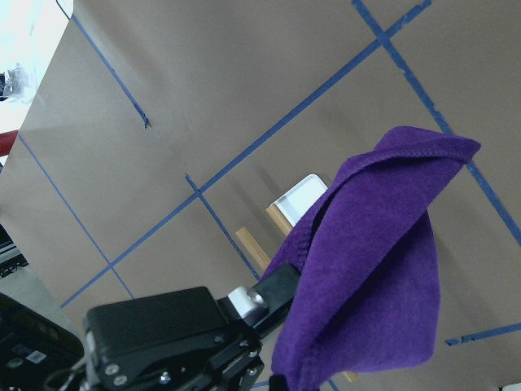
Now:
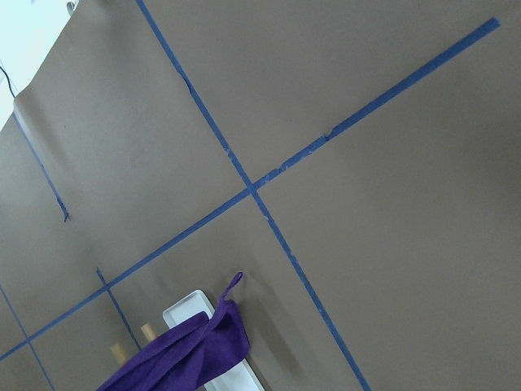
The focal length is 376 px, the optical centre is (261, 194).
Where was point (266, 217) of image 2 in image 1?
[403, 71]
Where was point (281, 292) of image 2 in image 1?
hidden
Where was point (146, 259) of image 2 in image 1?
[245, 153]
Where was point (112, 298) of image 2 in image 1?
[206, 204]
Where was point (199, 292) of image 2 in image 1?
[313, 175]
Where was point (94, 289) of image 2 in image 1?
[184, 198]
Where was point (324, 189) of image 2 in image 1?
[486, 17]
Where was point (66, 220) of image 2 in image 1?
[146, 127]
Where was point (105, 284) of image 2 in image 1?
[196, 190]
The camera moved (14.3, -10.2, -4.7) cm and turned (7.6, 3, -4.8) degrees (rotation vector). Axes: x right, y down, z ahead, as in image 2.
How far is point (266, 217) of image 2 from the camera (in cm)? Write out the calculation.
Match in image 1: (403, 71)
Lens distortion: small
Corrected for the turn = (403, 71) rotated by (-7.6, -3, 4.8) degrees = (384, 137)
Parallax in x = 384 − 266 = 118 px
Pixels from centre = 384 − 261 = 123 px
Depth = (focal length × move right − pixels from centre × move ahead) ÷ parallax = (376 × 14.3 − 123 × (-4.7)) ÷ 118 = (5376.8 − (-578.1)) ÷ 118 = 5954.9 ÷ 118 = 50.5 cm
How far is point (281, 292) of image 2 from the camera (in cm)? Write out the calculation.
Match in image 1: hidden, so can't triangulate
Depth by eye ≈ 52.6 cm
